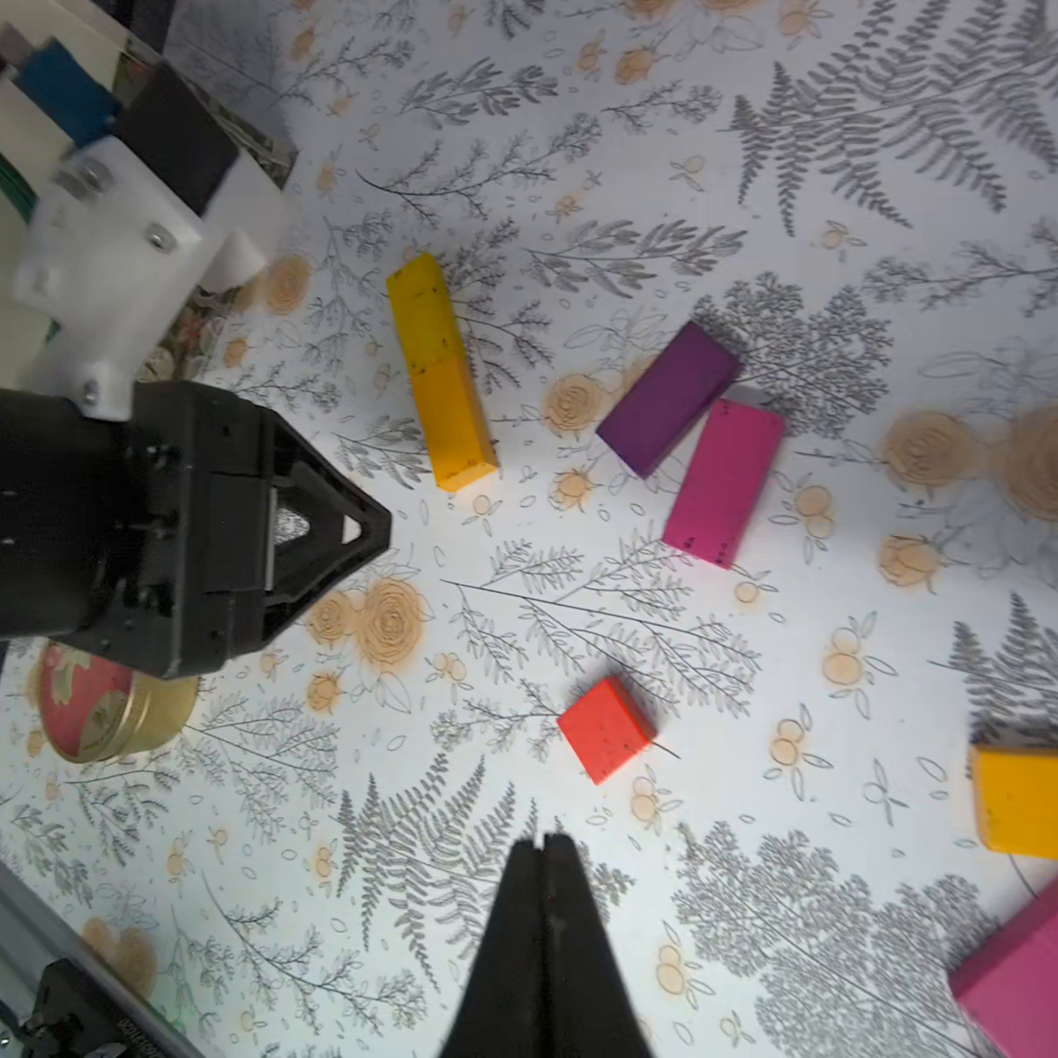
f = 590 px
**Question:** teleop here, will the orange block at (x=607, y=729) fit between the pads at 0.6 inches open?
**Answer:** no

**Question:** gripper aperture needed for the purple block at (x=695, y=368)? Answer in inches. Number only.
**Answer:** 1.2

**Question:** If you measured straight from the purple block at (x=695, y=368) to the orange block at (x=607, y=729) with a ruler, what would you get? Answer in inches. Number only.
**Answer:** 5.7

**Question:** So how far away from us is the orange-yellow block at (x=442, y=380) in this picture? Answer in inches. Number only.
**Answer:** 11.9

